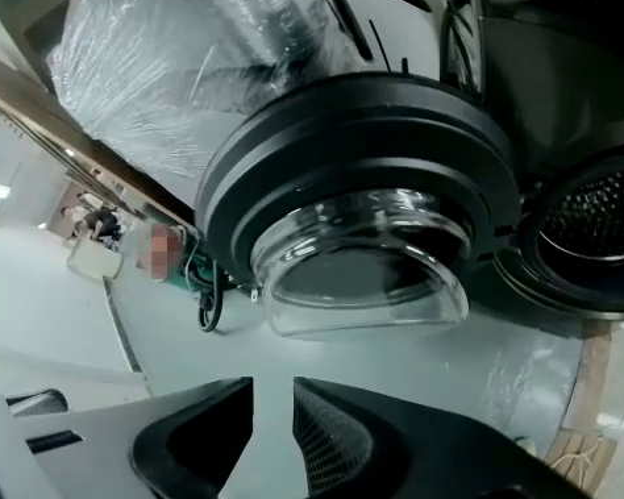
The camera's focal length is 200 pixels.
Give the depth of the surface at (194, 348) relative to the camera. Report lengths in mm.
Around 936 mm
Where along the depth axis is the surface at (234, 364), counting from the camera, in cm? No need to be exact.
Around 80 cm
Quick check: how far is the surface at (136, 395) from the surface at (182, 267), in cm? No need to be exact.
Around 105 cm
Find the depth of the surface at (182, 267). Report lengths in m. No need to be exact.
Around 0.82 m
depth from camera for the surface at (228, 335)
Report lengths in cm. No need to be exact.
Around 89 cm
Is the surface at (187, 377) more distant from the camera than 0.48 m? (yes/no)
Yes
